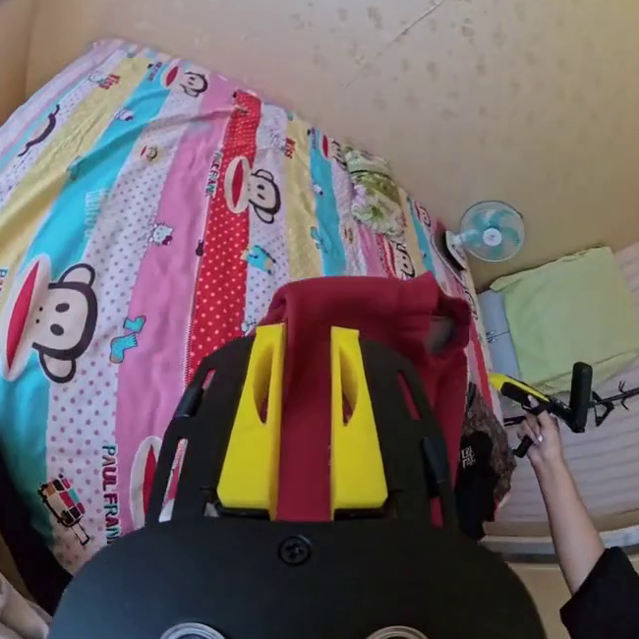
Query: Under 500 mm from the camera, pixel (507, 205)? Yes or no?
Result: no
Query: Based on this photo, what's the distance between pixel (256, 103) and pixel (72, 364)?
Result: about 1039 mm
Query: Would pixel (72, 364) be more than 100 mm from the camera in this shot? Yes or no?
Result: yes
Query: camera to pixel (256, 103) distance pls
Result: about 849 mm
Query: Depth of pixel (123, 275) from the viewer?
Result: about 400 mm
